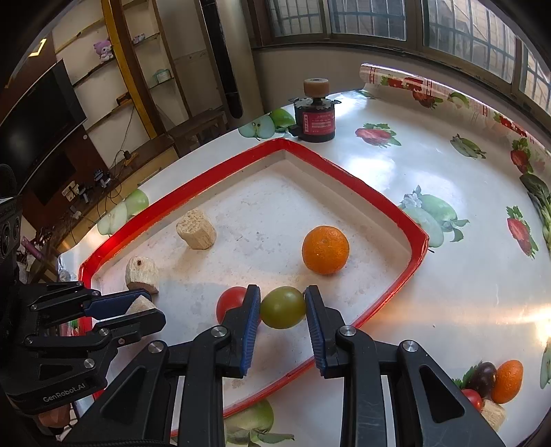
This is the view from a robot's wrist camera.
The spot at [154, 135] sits 60.1 in from the camera.
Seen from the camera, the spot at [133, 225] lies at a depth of 7.6 in.
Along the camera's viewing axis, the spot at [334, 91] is 48.2 in out.
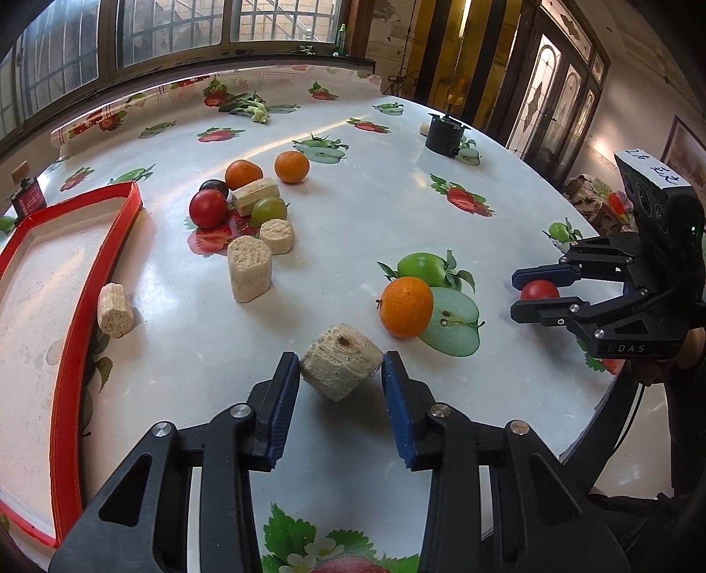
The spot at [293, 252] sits 7.7 in from the camera.
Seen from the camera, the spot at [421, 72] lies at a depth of 43.6 in.
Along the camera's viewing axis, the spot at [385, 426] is 4.9 in out.
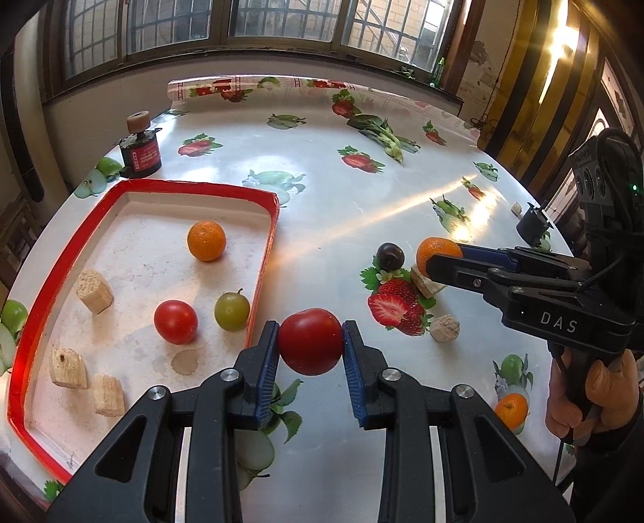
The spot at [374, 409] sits 2.6 in from the camera.
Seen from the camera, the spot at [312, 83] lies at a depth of 16.8 in.
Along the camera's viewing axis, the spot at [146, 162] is 10.6 in out.
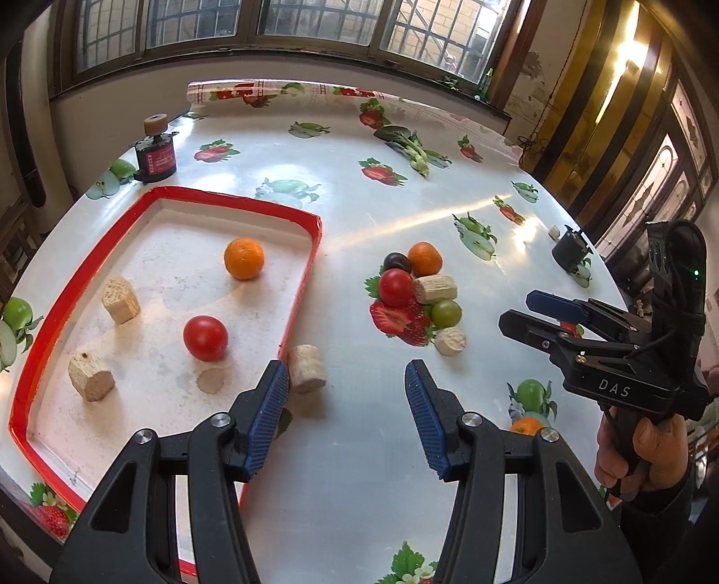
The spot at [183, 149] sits 14.1 in from the camera.
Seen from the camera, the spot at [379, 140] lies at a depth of 19.9 in.
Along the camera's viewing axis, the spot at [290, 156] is 15.2 in out.
